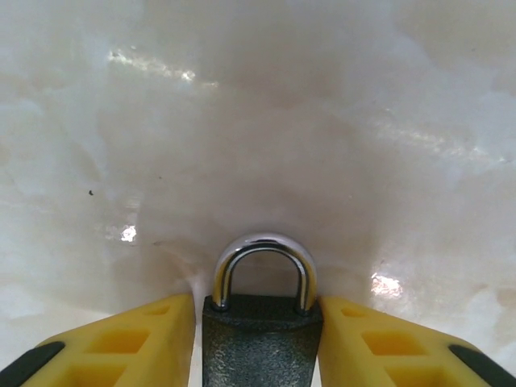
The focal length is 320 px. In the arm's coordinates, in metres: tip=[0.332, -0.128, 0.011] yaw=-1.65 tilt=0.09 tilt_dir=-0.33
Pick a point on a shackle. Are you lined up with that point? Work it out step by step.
Shackle: at (264, 241)
Spot straight below the gripper: (255, 311)
Offset right in the picture ≈ 0.003 m
Offset up in the picture ≈ 0.027 m
Picture right, in the arm's axes = (cos(yaw), sin(yaw)) = (cos(-1.65), sin(-1.65)) = (-0.079, -0.997)
Picture up, in the arm's axes = (-sin(yaw), cos(yaw)) = (0.997, -0.079)
Move = offset right × picture right + offset up × picture up = 0.003 × (-0.079, -0.997) + 0.027 × (0.997, -0.079) = (0.027, -0.005) m
Target = tip + move = (0.332, -0.128) + (0.027, -0.005) = (0.359, -0.133) m
Distance to move = √(0.027² + (-0.005)²) = 0.027 m
Lined up (within 0.02 m)? 0.027 ≥ 0.02, so no
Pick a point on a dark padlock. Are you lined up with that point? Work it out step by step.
Dark padlock: at (262, 351)
Spot straight below the gripper: (255, 311)
Offset right in the picture ≈ 0.002 m
Offset up in the picture ≈ -0.002 m
Picture right, in the arm's axes = (cos(yaw), sin(yaw)) = (cos(-1.65), sin(-1.65)) = (-0.079, -0.997)
Picture up, in the arm's axes = (-sin(yaw), cos(yaw)) = (0.997, -0.079)
Move = offset right × picture right + offset up × picture up = 0.002 × (-0.079, -0.997) + (-0.002) × (0.997, -0.079) = (-0.002, -0.002) m
Target = tip + move = (0.332, -0.128) + (-0.002, -0.002) = (0.330, -0.130) m
Distance to move = √((-0.002)² + (-0.002)²) = 0.003 m
Lined up (within 0.02 m)? 0.003 < 0.02, so yes
